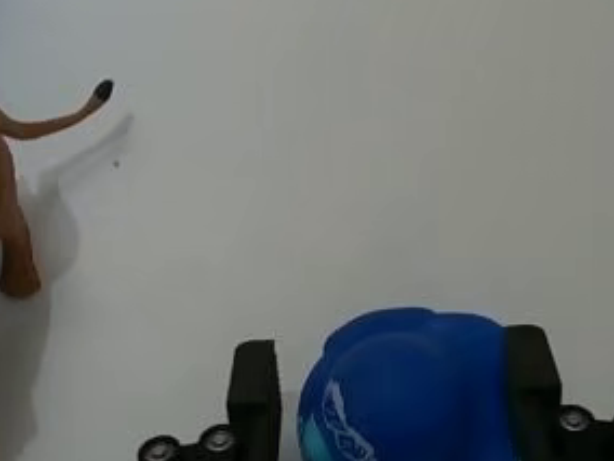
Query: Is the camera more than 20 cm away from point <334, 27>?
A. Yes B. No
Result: A.
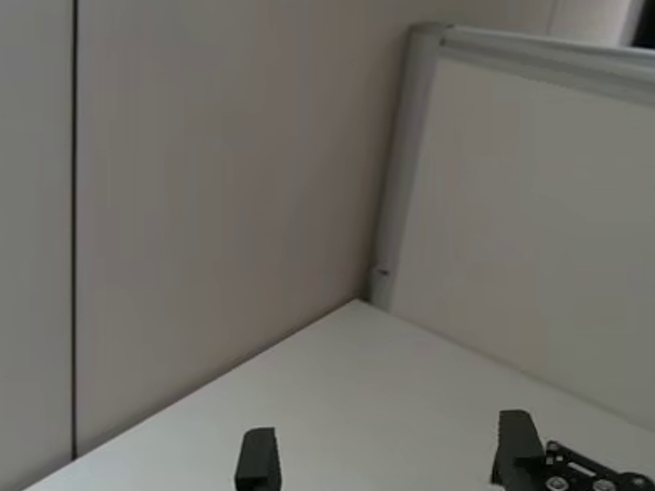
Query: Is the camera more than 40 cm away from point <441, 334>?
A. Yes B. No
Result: A.
